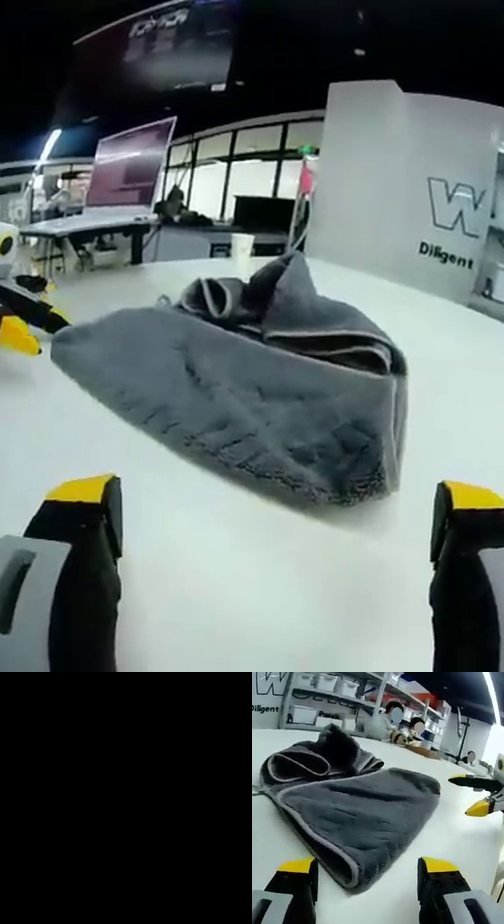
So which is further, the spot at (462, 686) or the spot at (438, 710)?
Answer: the spot at (438, 710)
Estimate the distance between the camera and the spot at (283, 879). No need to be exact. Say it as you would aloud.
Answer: seventy millimetres
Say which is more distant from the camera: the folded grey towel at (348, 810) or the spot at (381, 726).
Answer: the spot at (381, 726)
